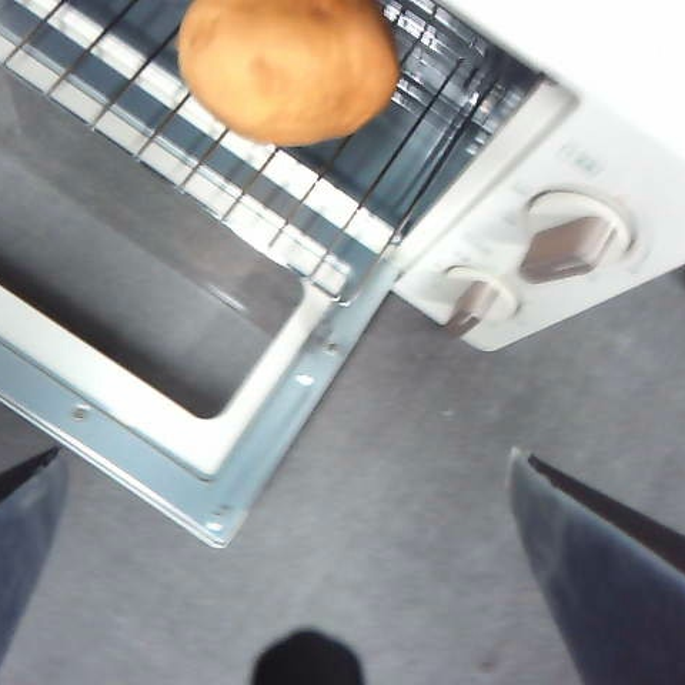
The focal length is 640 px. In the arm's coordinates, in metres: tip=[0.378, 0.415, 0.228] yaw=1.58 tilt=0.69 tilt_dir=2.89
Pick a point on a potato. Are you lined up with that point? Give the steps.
Potato: pixel (288, 64)
Spot straight below the gripper: (221, 499)
Gap right in the picture ≈ 0.006 m
Gap up in the picture ≈ 0.144 m
Picture right, in the arm's axes = (cos(yaw), sin(yaw)) = (cos(1.58), sin(1.58)) = (-0.009, 1.000)
Picture up, in the arm's axes = (-sin(yaw), cos(yaw)) = (-1.000, -0.009)
Move = gap right × picture right + gap up × picture up = 0.006 × (-0.009, 1.000) + 0.144 × (-1.000, -0.009) = (-0.144, 0.005) m
Goal = tip + move = (0.378, 0.415) + (-0.144, 0.005) = (0.234, 0.420) m
Distance to move = √((-0.144)² + 0.005²) = 0.144 m
Lined up (within 0.02 m)? 0.144 ≥ 0.02, so no
